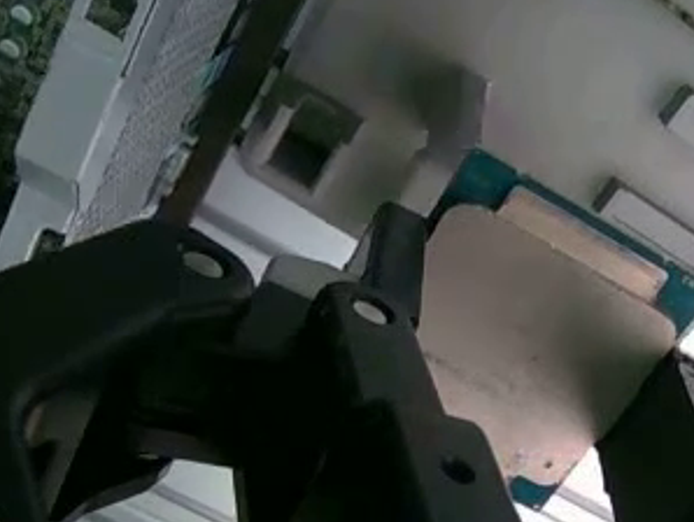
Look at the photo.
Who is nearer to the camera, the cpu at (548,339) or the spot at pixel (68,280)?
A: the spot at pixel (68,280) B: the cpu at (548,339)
A
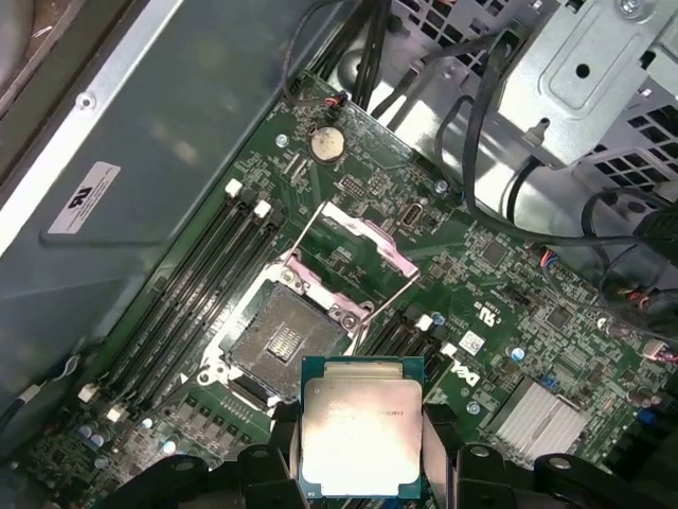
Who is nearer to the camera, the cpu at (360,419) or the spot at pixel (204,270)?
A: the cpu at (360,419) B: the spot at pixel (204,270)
A
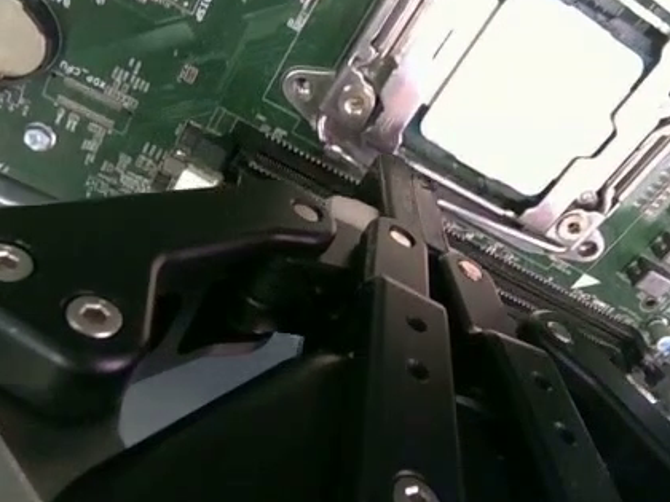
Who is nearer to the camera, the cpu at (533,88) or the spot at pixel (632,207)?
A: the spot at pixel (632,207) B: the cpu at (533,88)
B
